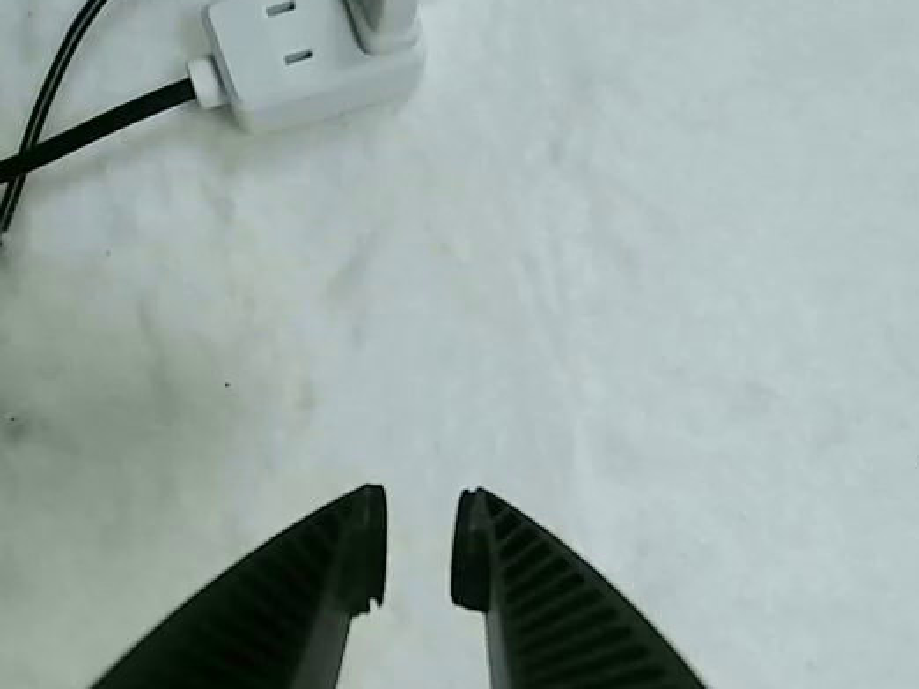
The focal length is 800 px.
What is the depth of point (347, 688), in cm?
21.1
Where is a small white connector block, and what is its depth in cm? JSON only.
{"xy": [303, 55], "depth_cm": 18.9}
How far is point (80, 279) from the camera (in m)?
0.207
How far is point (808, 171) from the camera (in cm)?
21.1
